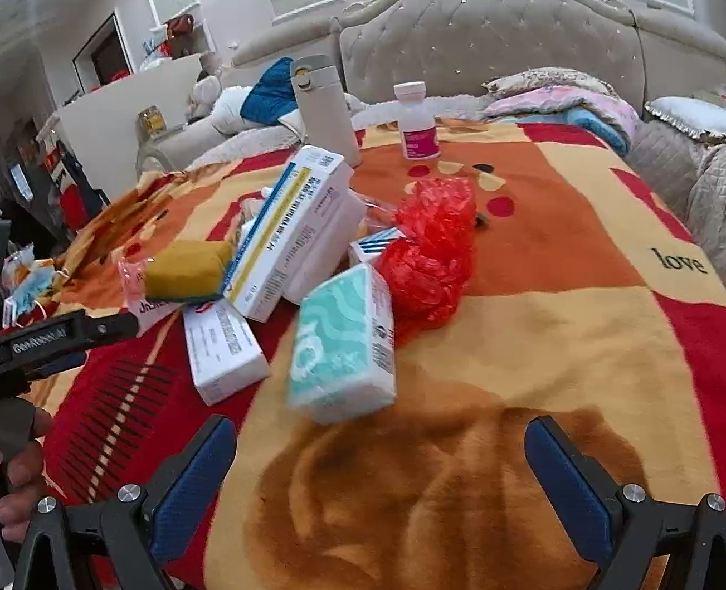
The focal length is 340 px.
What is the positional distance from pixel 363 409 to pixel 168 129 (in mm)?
2029

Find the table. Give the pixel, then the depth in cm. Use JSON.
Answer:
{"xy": [566, 317], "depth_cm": 18.0}

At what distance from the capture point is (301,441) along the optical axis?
0.165 m

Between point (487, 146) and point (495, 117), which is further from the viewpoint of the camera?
point (495, 117)

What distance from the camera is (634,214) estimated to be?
0.247 meters

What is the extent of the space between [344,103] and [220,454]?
0.450m

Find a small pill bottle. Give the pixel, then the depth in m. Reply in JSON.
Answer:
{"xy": [418, 120], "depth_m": 0.401}

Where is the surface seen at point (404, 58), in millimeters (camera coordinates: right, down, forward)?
(183, -1119, 1330)

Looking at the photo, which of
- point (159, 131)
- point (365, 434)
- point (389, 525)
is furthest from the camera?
point (159, 131)

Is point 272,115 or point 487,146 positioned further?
point 272,115

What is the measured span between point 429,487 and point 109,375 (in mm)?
293

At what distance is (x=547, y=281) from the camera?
0.208 metres

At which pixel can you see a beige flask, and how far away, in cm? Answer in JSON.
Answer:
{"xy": [323, 111], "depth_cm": 41.0}

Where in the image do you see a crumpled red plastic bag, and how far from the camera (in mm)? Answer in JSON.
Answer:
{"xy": [431, 255], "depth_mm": 194}

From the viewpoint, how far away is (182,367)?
23.0cm

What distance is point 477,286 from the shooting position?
224 millimetres

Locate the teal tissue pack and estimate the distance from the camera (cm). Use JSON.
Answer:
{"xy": [342, 344], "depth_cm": 16.1}

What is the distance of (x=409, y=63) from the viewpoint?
1.341 metres

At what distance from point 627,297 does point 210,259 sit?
0.311 metres

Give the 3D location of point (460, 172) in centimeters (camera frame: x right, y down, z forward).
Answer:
(11.1, -14.3, 36.9)

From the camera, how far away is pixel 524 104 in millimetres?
853

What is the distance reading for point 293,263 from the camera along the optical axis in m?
0.226
